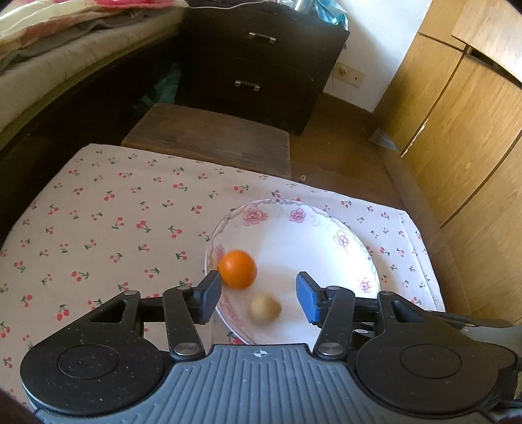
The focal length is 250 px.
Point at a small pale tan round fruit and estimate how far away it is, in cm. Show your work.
Location: (265, 308)
Endpoints: (251, 318), (278, 300)
Size in pixels = √((278 - 251)² + (318 - 300)²) = 32 px
Real size ≈ 2.8 cm
Distance = focal length · real size / size in pixels = 250 · 2.8 / 32 = 21.9 cm
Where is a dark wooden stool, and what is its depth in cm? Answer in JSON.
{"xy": [208, 140], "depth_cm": 37.5}
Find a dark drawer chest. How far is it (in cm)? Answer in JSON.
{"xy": [261, 62], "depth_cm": 73.1}
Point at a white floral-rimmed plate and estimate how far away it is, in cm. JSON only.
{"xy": [339, 234], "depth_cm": 28.6}
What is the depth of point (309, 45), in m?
0.67
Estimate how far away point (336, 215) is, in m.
0.34
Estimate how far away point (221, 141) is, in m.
0.38
